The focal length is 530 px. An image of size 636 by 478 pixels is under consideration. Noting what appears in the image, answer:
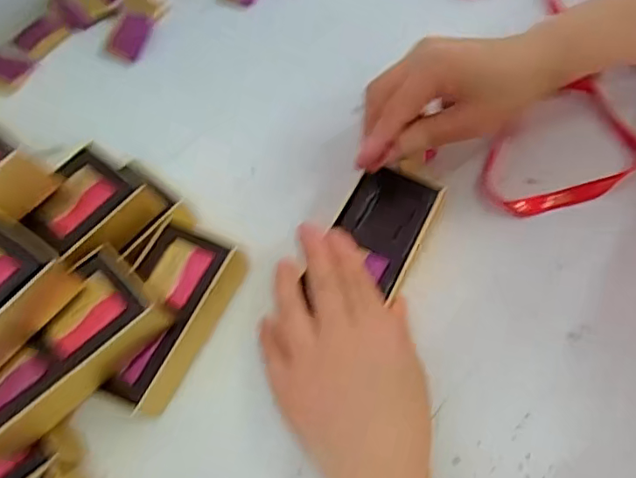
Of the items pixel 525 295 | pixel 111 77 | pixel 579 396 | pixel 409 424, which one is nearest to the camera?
pixel 409 424

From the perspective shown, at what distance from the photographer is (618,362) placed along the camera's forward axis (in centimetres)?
30.4

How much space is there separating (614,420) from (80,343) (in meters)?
0.310

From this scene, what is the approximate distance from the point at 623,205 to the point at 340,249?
0.194m

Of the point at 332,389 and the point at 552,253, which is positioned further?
the point at 552,253

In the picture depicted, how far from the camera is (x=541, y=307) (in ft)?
1.073

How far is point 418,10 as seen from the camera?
46.2 cm

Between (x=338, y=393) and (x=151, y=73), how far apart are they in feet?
1.062

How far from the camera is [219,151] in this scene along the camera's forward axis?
1.412ft

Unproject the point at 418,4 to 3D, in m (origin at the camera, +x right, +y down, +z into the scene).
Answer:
(0.088, -0.201, 0.461)

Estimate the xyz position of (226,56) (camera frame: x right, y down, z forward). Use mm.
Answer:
(-75, -154, 479)

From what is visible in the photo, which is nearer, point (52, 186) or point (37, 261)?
point (37, 261)

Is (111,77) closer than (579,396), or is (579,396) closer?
(579,396)

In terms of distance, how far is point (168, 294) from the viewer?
344 millimetres

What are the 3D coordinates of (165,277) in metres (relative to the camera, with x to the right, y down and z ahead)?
(-0.093, 0.025, 0.350)

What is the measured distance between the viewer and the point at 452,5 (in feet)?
1.493

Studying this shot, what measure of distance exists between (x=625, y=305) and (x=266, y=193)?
0.260 metres

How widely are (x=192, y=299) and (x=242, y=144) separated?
140mm

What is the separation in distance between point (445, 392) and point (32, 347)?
0.766ft

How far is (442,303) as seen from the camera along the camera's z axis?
13.36 inches

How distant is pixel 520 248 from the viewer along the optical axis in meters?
0.345

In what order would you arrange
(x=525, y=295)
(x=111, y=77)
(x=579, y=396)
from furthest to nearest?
1. (x=111, y=77)
2. (x=525, y=295)
3. (x=579, y=396)

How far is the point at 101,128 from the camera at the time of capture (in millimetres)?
453
